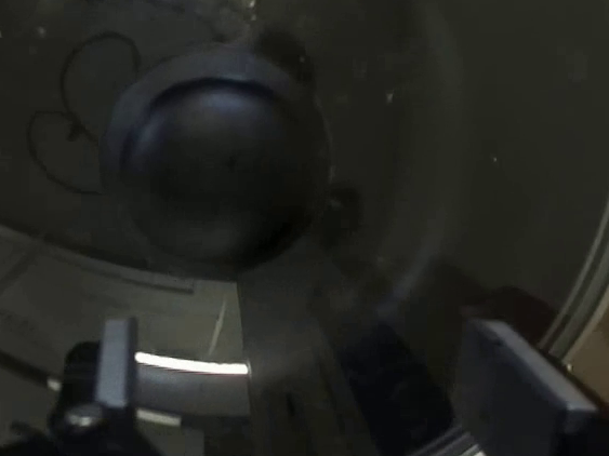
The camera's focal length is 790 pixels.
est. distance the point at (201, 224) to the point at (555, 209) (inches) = 4.5
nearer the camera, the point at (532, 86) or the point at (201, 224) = point at (201, 224)
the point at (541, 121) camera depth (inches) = 9.9
